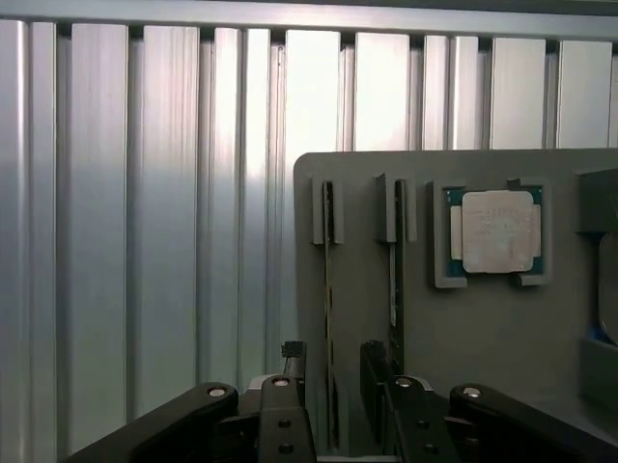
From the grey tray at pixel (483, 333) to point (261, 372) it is 5.0 in.
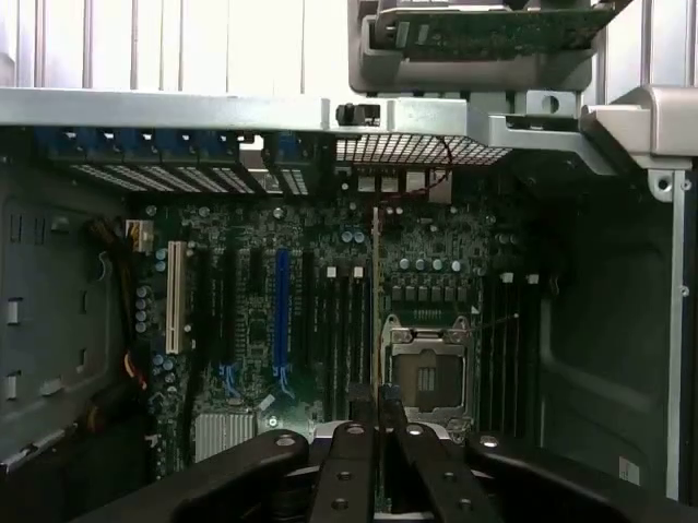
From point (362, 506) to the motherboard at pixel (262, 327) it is 11.1 in.
